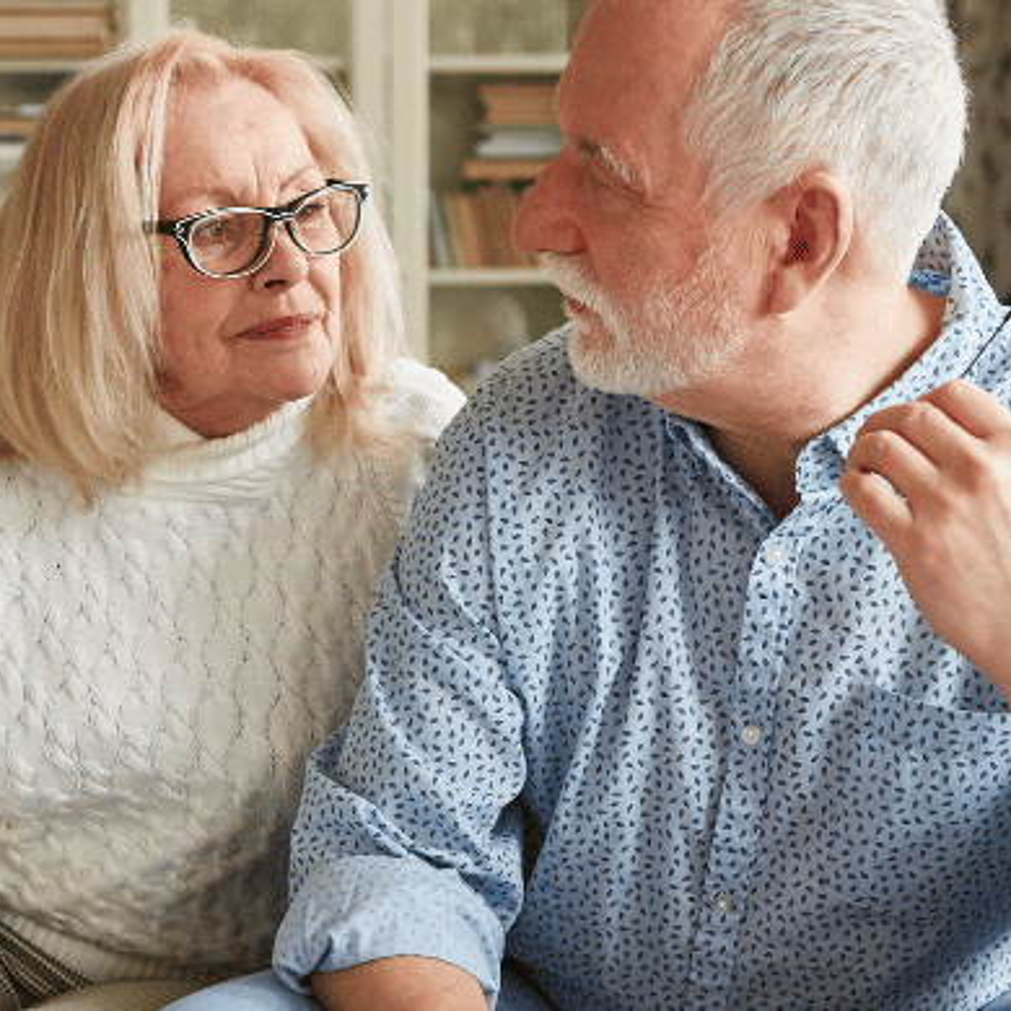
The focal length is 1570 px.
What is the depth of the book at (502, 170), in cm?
319.3
